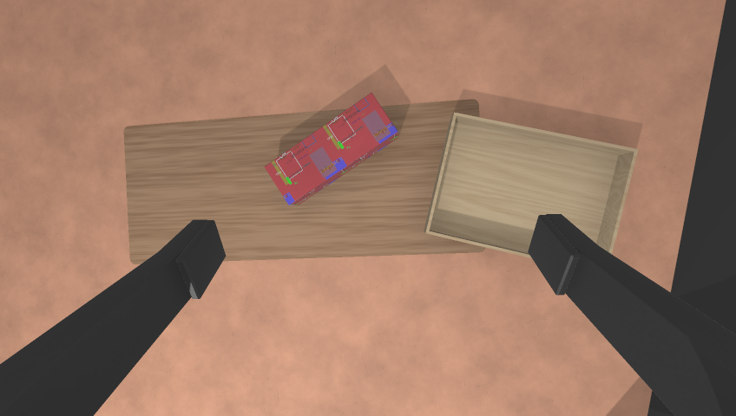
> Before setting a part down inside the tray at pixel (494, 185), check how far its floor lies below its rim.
2.8 centimetres.
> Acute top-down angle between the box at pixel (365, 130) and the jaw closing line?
32°.
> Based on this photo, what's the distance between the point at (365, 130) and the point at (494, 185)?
18.6 centimetres.
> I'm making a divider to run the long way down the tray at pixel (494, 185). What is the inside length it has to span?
21.4 centimetres.
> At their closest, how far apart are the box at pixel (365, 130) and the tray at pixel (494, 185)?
6.3 centimetres.
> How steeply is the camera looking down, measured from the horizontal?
85°.
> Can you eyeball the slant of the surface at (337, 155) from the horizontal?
0°.
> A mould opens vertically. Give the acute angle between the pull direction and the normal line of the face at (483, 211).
0°.
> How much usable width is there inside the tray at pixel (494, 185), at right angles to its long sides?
15.0 centimetres.
